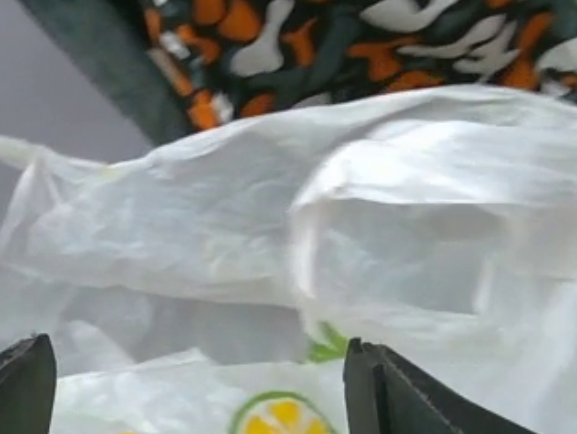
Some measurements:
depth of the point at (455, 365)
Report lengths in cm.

Approx. 28.9 cm.

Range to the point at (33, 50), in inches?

Approx. 30.1 in.

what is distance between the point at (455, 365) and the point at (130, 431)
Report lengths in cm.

Approx. 14.3 cm.

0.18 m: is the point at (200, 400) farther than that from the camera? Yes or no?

Yes.

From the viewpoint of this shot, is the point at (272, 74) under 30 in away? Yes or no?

Yes.

